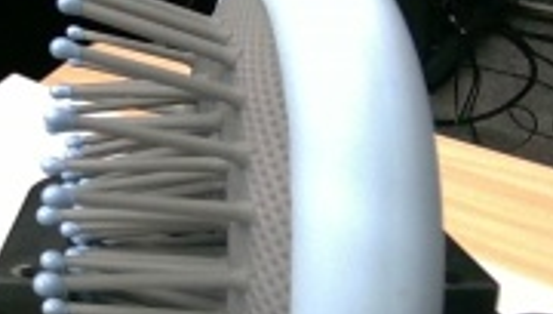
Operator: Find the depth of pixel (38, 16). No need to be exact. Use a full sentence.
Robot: The depth of pixel (38, 16) is 116 cm.
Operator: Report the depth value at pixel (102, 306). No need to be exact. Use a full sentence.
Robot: The depth of pixel (102, 306) is 7 cm.
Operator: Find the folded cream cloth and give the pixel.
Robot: I can't answer that: there isn't a folded cream cloth in the photo.
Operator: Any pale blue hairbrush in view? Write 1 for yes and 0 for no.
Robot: 1
